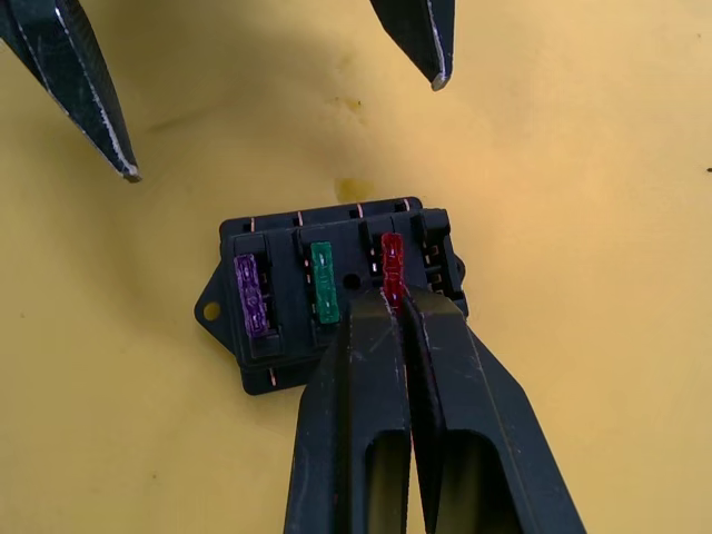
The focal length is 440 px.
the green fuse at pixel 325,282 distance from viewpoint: 12.4 centimeters
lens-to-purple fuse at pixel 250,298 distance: 12.2 centimeters
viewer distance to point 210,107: 14.8 centimeters
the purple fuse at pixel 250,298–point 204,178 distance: 4.7 centimeters
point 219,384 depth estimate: 12.6 centimeters
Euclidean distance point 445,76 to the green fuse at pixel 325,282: 6.3 centimeters
